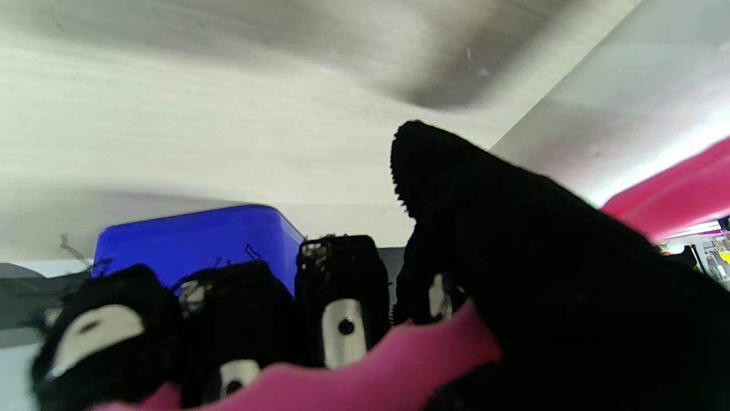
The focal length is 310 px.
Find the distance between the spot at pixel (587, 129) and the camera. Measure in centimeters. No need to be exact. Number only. 21
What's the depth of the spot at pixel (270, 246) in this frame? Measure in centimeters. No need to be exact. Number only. 24
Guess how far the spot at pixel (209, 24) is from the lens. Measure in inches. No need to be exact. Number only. 4
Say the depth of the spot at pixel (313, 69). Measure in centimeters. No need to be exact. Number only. 12
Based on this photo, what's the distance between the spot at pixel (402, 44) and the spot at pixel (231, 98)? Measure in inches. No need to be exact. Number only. 3
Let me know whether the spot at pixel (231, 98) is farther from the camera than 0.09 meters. yes
